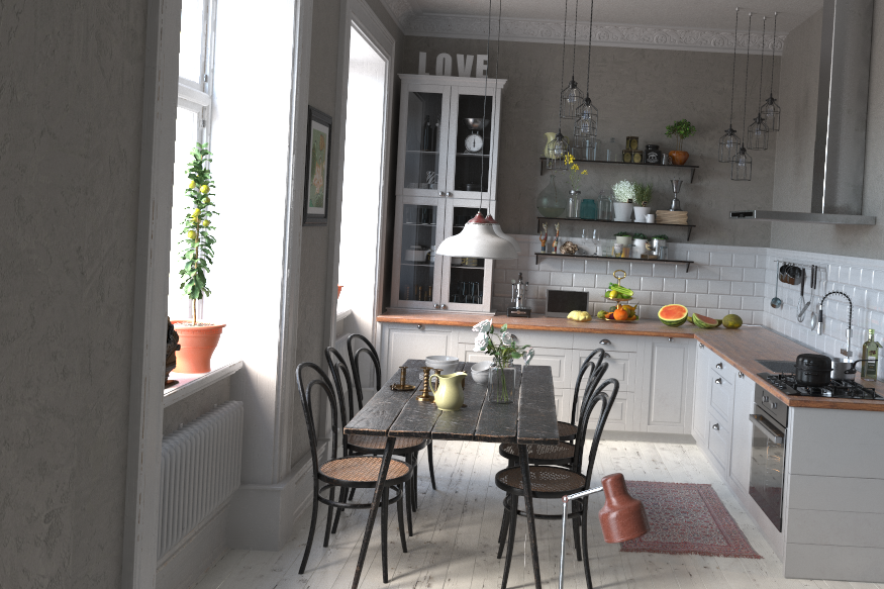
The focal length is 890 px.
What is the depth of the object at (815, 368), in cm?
446.6
